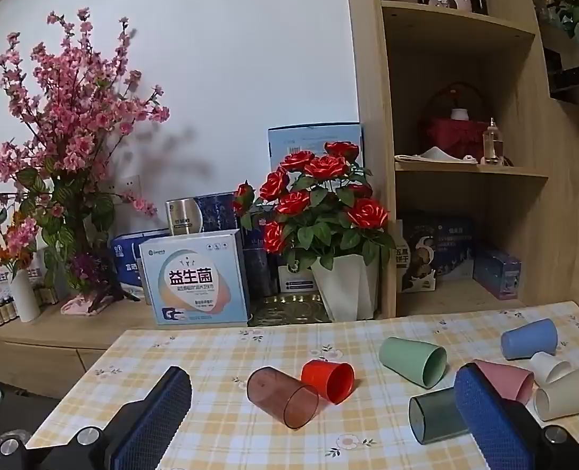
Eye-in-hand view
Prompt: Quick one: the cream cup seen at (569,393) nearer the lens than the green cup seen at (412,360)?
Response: Yes.

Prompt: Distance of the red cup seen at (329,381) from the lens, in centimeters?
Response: Roughly 44.4cm from the viewpoint.

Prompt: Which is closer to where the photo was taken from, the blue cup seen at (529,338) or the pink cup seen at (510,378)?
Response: It's the pink cup.

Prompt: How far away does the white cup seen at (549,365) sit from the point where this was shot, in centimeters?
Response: Around 36.3cm.

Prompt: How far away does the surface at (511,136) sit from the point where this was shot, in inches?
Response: It's roughly 29.7in from the lens.

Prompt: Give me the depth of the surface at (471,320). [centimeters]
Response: I'd say 65.9cm.

